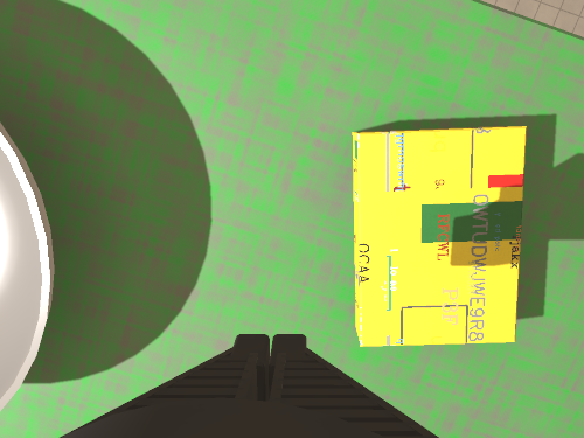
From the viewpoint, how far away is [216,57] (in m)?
0.19

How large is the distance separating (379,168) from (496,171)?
0.05 meters

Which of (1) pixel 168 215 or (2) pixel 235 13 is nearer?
(2) pixel 235 13

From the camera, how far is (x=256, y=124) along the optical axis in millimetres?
198

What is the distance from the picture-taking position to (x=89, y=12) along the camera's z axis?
0.622 feet

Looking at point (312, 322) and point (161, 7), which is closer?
point (161, 7)

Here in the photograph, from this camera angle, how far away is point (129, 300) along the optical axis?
0.718 feet

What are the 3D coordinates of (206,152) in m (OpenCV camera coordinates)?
(-0.040, -0.031, 0.201)

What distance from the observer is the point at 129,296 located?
21.8cm

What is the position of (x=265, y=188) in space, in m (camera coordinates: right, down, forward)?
(-0.012, -0.014, 0.204)

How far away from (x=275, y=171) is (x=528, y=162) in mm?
117

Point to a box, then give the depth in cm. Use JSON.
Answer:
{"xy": [437, 235], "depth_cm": 18.5}

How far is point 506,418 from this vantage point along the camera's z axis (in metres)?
0.23

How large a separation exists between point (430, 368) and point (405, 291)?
57 mm

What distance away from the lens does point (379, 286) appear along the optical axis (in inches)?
7.52

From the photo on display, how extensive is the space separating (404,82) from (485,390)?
0.16 meters

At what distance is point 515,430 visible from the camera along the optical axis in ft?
0.75
